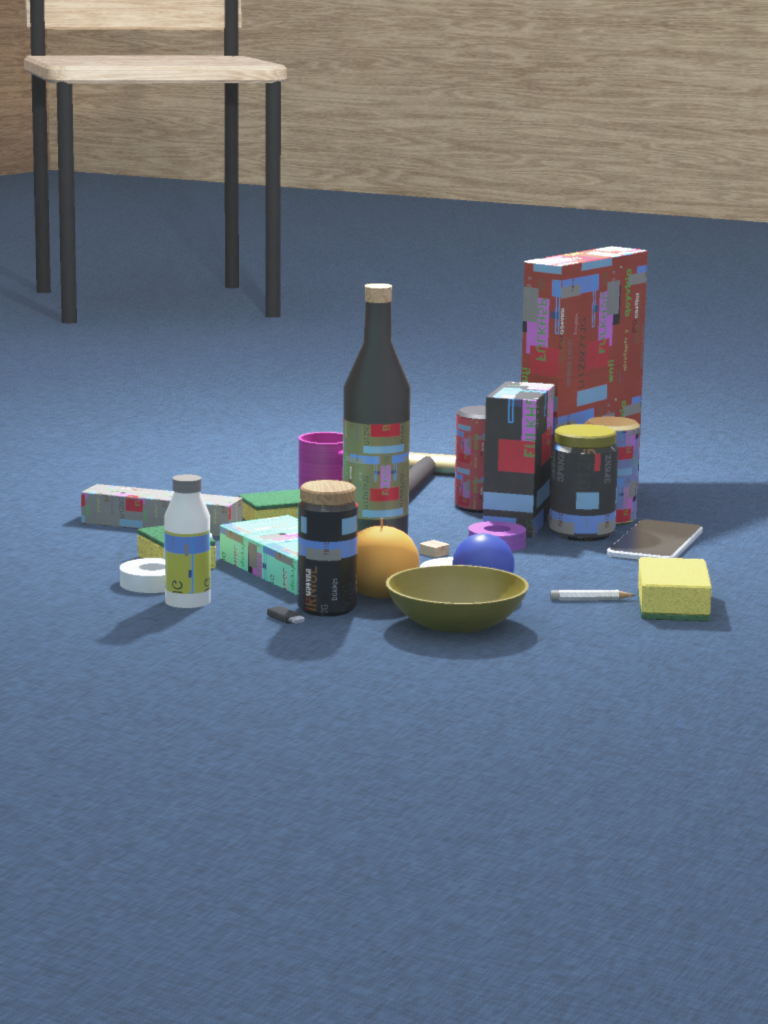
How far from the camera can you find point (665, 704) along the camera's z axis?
2058 millimetres

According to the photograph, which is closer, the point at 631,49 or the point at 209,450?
the point at 209,450

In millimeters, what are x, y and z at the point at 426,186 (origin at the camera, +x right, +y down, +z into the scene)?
(118, -907, 6270)

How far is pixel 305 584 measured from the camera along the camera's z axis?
2.31 meters

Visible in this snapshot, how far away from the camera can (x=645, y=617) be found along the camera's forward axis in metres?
2.32

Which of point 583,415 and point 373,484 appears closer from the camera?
point 373,484

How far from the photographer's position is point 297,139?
21.149ft

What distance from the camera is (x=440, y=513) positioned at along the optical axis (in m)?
2.75

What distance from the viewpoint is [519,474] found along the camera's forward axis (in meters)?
2.62

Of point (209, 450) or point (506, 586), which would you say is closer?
point (506, 586)

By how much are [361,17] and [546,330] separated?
3762 millimetres

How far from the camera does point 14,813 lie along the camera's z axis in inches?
69.99

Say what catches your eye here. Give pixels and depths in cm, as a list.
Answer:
- sponge [674, 589]: 230.9 cm
- bottle [187, 545]: 232.2 cm

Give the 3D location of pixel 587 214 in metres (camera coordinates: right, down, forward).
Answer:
(0.535, -0.783, 5.917)

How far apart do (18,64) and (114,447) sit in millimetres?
3901

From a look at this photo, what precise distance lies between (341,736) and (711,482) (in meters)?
1.10

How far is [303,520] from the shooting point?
7.531 feet

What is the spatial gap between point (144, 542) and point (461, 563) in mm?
376
